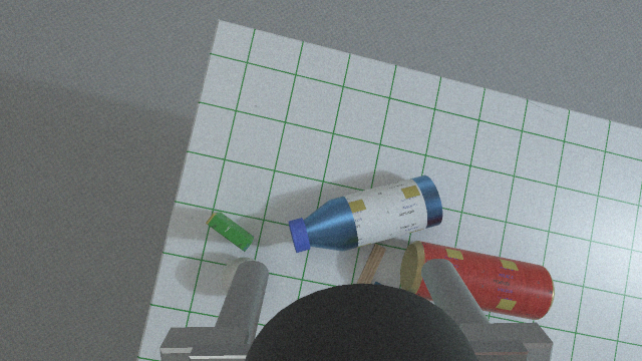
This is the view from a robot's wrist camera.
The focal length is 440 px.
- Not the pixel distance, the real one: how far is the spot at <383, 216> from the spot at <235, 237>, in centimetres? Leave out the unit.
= 13.0
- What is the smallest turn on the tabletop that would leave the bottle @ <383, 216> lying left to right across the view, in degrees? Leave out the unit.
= 14
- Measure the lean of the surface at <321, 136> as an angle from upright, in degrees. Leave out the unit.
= 90
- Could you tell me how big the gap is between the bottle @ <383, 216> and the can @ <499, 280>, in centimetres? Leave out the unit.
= 0.9
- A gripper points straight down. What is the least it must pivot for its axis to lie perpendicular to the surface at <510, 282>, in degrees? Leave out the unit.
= 14
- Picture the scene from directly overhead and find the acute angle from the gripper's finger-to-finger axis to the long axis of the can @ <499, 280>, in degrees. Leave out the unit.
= 12
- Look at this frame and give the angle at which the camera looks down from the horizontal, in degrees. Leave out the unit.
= 82
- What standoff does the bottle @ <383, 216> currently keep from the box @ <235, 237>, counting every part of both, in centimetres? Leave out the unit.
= 3.4
